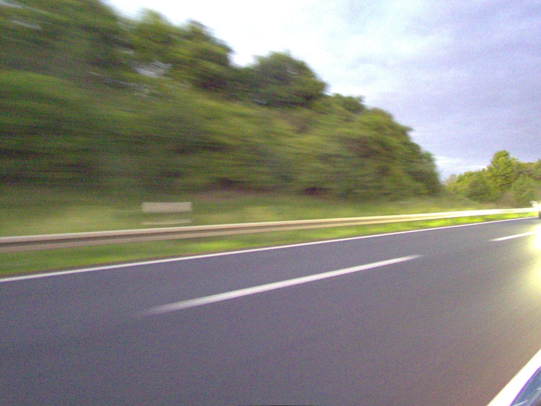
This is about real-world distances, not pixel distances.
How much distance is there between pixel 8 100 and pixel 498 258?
49.6ft

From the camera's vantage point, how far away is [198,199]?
50.3ft

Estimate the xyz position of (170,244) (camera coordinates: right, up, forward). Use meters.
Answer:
(-2.90, -1.15, 9.91)

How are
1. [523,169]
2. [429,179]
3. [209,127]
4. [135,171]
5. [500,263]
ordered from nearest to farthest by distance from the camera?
[500,263], [135,171], [209,127], [429,179], [523,169]

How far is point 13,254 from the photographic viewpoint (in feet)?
27.0

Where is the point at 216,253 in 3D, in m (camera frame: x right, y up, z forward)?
(-1.43, -1.28, 8.97)

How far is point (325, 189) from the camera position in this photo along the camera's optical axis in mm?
20841

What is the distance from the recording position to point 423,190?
91.2ft

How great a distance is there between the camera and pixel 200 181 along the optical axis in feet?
51.2

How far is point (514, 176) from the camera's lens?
229 feet

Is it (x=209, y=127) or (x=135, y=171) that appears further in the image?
(x=209, y=127)

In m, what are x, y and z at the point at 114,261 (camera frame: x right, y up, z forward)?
(-3.67, -1.31, 8.03)

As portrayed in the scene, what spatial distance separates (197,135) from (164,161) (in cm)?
213

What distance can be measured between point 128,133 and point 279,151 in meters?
7.42

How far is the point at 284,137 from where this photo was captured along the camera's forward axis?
2089 cm

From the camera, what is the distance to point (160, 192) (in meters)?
14.7

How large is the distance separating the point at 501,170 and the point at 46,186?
82.3m

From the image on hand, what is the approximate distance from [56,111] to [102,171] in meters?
2.55

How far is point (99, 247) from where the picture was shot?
9328mm

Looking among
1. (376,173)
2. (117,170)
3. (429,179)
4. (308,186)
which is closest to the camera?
(117,170)

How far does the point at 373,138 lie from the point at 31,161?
62.8 ft

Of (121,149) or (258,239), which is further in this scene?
(121,149)

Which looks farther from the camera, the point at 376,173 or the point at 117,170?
the point at 376,173
